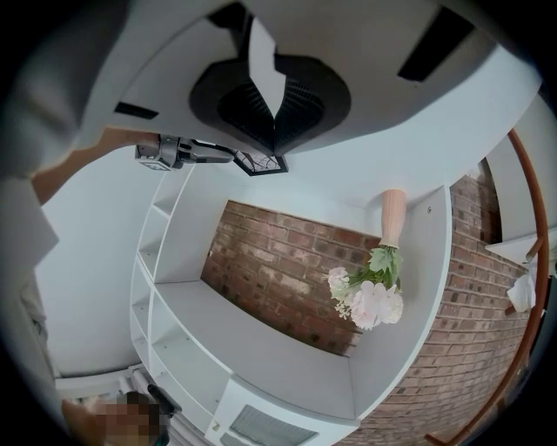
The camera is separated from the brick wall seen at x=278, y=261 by 52.5cm.
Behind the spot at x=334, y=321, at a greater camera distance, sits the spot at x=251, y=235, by 21.2cm.
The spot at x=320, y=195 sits 42.3cm from the camera.
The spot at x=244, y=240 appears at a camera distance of 60.7cm.
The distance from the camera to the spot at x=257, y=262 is 55.6cm.
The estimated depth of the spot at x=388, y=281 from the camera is 17.0cm.
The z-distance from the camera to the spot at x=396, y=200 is 22.8cm.
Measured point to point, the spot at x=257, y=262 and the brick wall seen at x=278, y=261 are 9.7cm apart.
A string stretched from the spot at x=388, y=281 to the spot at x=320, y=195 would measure 31.7cm.
